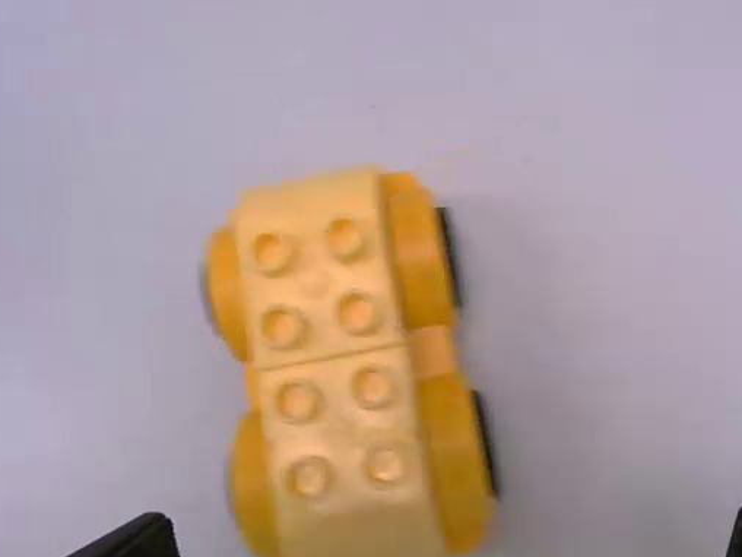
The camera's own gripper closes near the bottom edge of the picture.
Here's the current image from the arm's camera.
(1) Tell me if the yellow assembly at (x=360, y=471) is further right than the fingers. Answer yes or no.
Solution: no
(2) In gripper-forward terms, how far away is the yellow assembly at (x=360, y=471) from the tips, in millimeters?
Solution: 21mm
